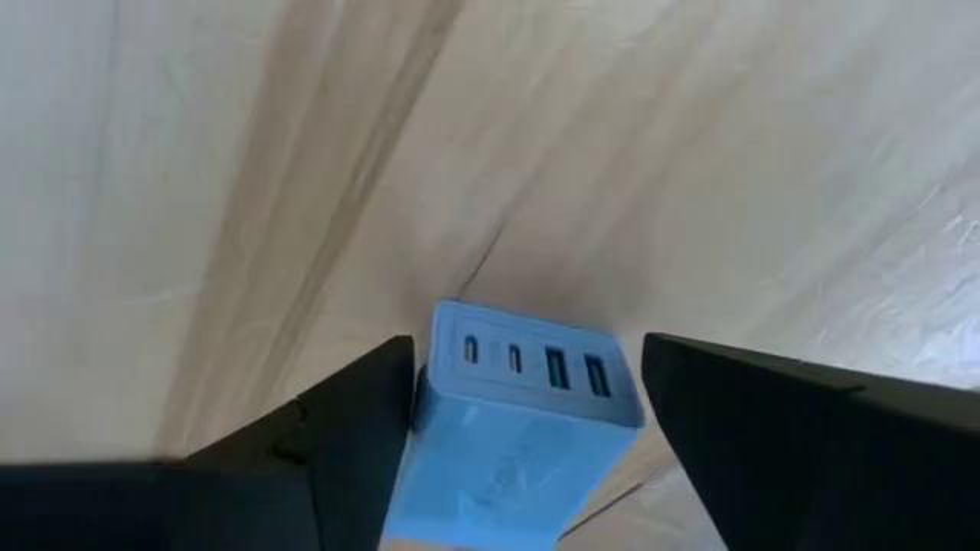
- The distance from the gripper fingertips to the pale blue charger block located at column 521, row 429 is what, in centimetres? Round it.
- Roughly 2 centimetres
